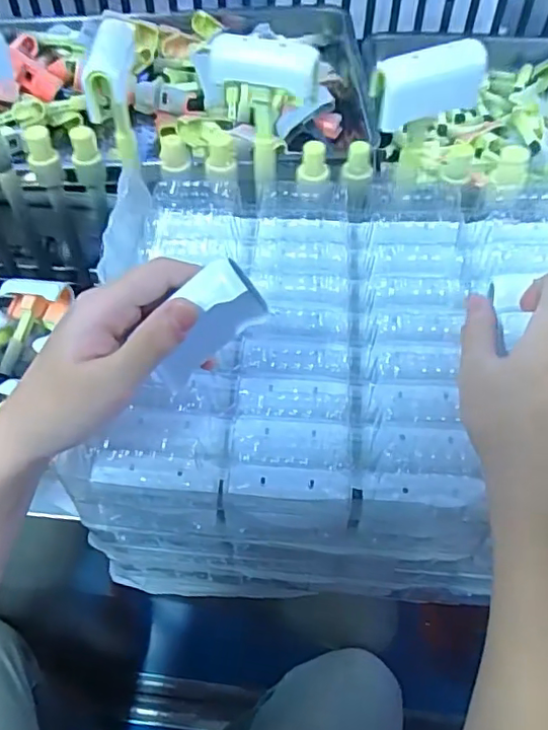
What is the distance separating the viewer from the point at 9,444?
0.302 m

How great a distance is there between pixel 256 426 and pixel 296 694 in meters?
0.414

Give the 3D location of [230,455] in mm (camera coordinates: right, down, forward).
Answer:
(-26, 56, 349)

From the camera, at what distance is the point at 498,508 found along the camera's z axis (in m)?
0.274

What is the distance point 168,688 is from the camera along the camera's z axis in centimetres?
107.2

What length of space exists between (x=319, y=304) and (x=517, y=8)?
90.9cm

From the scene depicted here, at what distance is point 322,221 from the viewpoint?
0.472m

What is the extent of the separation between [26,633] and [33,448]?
0.625 metres

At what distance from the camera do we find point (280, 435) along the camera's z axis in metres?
0.356

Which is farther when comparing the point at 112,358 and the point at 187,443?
the point at 187,443

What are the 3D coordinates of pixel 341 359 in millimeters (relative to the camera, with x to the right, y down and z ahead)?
(44, -2, 392)

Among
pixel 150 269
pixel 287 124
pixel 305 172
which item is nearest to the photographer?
pixel 150 269

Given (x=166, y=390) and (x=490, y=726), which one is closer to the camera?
(x=490, y=726)

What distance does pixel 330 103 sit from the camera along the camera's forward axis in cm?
69.3

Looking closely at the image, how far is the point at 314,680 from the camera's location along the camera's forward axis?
2.078 feet

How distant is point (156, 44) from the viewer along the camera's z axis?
775 millimetres

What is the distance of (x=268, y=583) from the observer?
1.418ft

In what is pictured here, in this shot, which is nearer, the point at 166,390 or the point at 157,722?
the point at 166,390

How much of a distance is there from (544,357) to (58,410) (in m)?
0.239

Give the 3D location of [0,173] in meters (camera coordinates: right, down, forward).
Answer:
(-0.232, -0.160, 0.503)

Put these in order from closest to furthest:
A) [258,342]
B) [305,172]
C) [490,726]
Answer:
[490,726]
[258,342]
[305,172]

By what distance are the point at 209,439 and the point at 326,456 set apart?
0.072 metres

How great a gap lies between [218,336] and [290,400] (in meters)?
0.080
